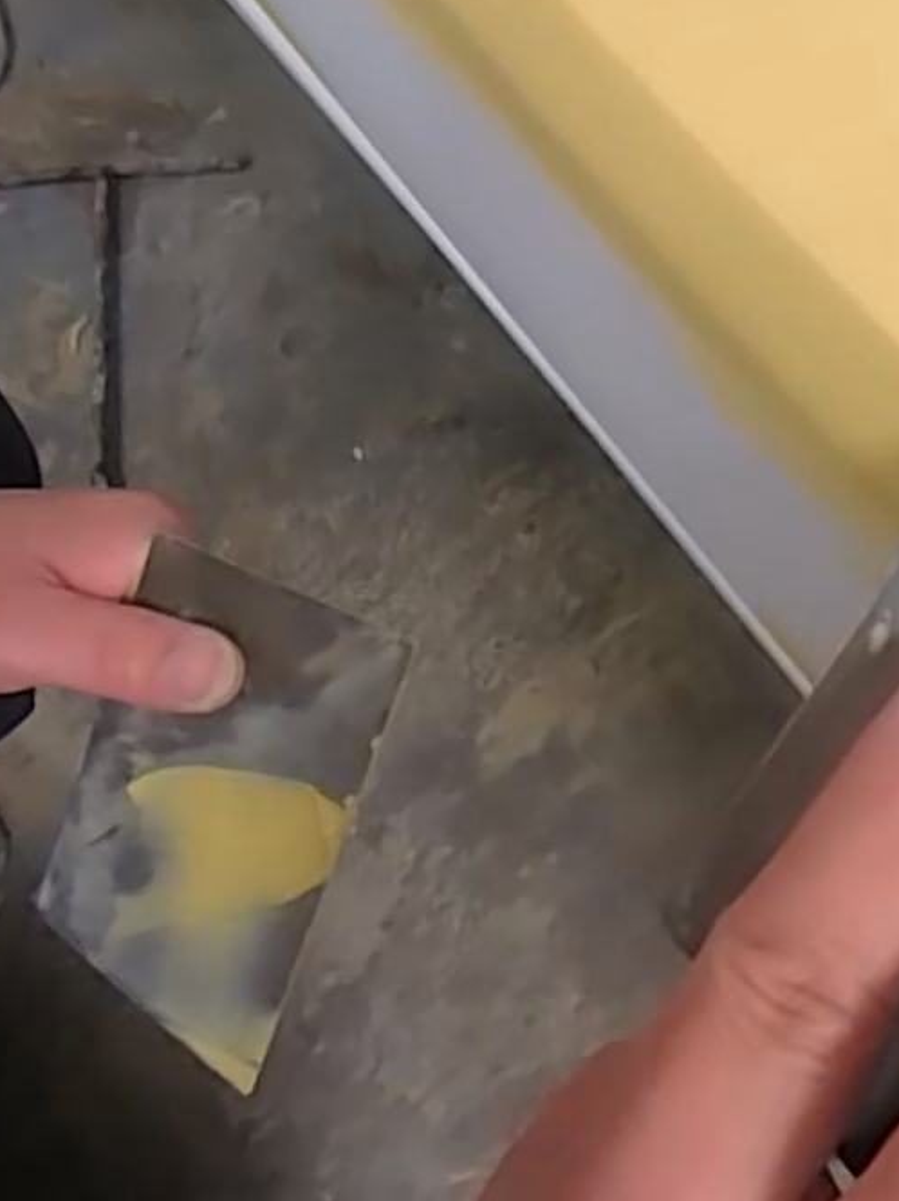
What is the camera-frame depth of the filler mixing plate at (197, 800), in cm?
32.6
